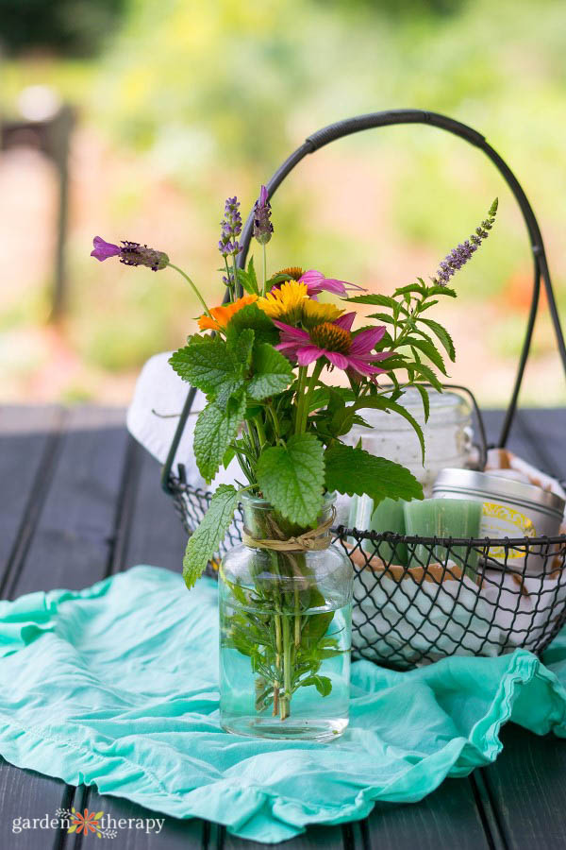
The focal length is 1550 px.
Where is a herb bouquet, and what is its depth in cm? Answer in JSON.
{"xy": [296, 463], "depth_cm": 87.2}
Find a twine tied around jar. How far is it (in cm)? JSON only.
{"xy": [297, 541], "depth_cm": 90.5}
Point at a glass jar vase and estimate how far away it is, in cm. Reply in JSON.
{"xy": [285, 628], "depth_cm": 92.3}
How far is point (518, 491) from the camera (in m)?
1.032
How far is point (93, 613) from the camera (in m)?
1.155
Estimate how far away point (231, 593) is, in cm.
93.5
